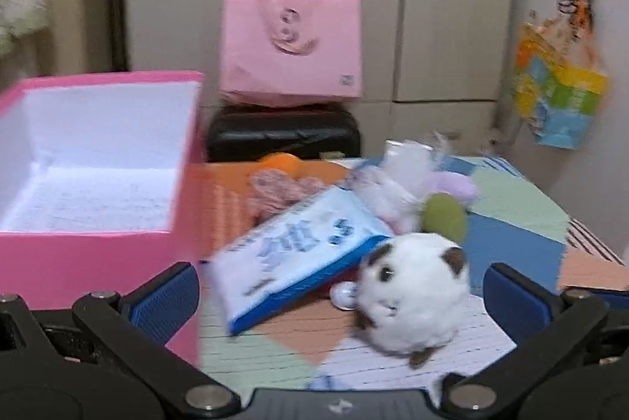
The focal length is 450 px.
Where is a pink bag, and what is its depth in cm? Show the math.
Location: (290, 49)
Opposite edges: (222, 16), (360, 18)
Apparent size = sqrt((360 - 222)^2 + (18 - 16)^2) = 138 px
True size: about 31.8 cm
Distance = focal length * true size / apparent size = 450 * 31.8 / 138 = 103.7 cm
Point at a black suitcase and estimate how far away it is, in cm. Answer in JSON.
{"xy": [243, 134], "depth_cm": 96.2}
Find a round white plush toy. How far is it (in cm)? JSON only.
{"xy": [414, 280], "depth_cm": 23.2}
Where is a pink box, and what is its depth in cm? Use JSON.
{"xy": [66, 190], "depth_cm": 40.2}
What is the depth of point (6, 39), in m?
0.845
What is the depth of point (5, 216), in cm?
34.3
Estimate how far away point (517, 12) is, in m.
1.204
